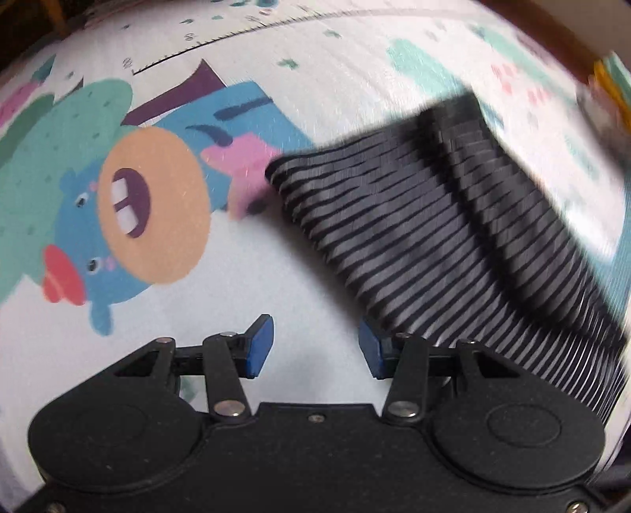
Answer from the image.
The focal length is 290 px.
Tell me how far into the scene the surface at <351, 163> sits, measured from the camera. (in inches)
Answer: 9.2 inches
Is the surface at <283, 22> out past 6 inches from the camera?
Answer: Yes
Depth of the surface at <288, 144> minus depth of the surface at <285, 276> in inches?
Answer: 1.7 inches
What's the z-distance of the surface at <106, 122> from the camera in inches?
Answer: 9.9 inches
